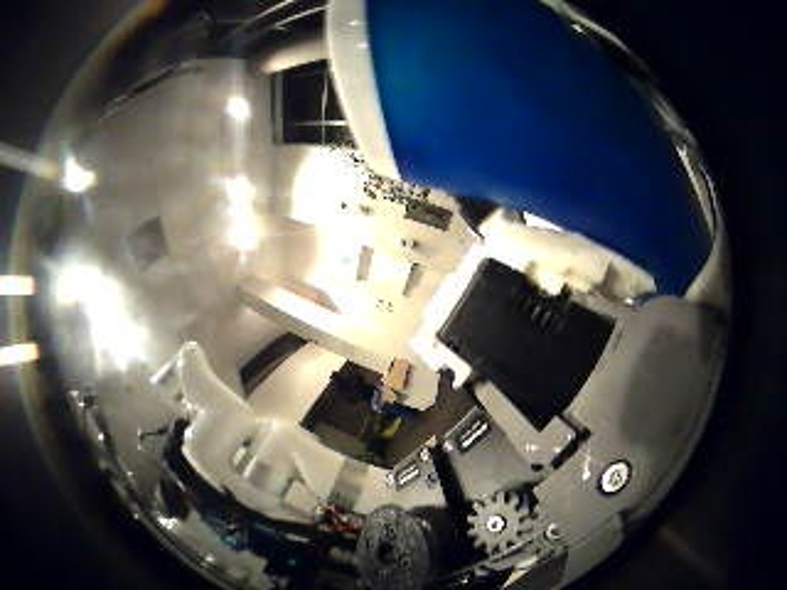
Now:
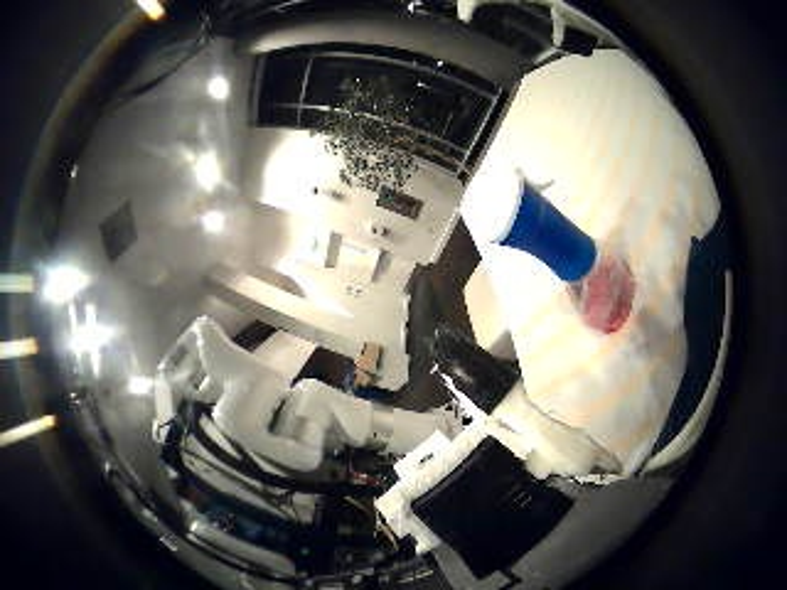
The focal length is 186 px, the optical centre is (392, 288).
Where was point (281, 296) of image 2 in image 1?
[311, 308]
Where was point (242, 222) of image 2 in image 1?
[273, 236]
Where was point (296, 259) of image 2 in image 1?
[328, 272]
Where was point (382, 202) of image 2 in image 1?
[410, 214]
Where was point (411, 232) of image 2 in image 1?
[442, 243]
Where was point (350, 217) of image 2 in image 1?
[379, 230]
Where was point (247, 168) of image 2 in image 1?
[274, 185]
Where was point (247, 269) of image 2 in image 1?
[279, 281]
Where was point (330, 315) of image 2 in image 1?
[360, 330]
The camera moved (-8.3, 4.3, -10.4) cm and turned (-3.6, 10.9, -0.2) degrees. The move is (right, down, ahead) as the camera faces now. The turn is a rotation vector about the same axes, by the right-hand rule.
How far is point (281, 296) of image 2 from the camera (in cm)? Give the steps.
In image 1: (311, 308)
Lens distortion: too large to triangulate
Estimated depth ≈ 318.2 cm
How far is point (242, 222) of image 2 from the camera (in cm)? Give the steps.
In image 1: (273, 236)
Lens distortion: too large to triangulate
Estimated depth ≈ 315.6 cm
